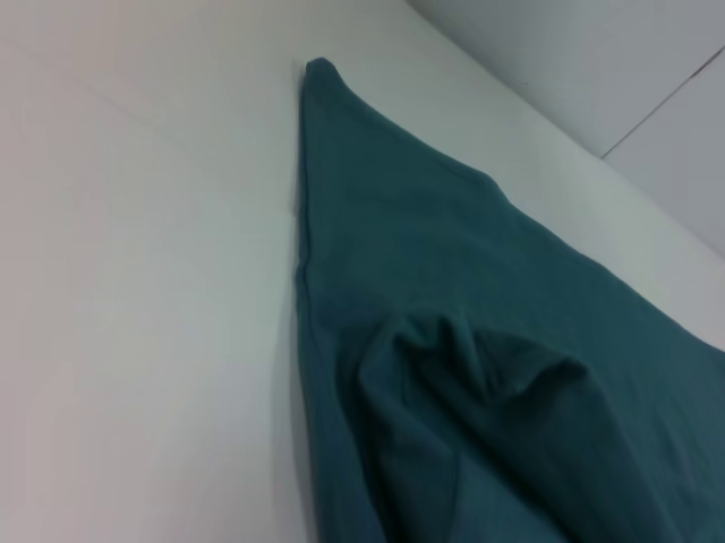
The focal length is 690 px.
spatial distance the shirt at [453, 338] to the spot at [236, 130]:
16cm
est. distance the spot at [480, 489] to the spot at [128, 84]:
24cm
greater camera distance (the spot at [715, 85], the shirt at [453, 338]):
the spot at [715, 85]
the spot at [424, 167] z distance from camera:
50cm
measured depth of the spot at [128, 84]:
33cm
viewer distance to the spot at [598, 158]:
95cm
